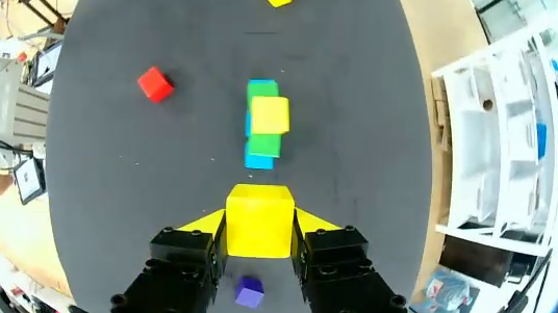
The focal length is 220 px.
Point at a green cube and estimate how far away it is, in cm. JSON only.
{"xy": [265, 145], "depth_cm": 22.2}
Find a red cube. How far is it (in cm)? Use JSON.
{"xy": [154, 84], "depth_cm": 23.8}
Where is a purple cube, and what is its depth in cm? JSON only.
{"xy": [250, 292], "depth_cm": 22.6}
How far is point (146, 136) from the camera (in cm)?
25.8
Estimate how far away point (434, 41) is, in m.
1.299
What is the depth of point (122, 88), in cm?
25.8
